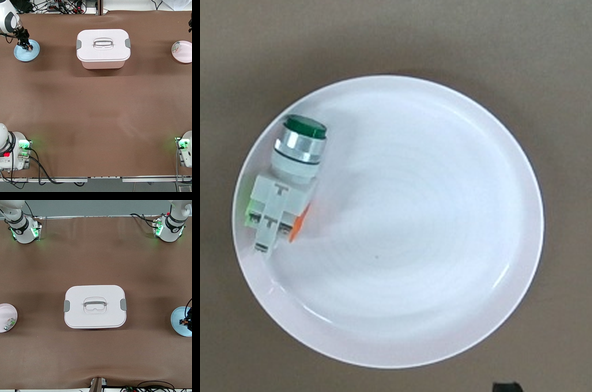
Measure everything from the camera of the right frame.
Q: Grasp planning: width of the plate @ column 423, row 255? In centimetres, please. Answer in JSON.
A: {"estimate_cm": 18.4}
Q: What's the depth to the plate @ column 423, row 255? In centimetres, please. Answer in JSON.
A: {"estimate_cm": 33.2}
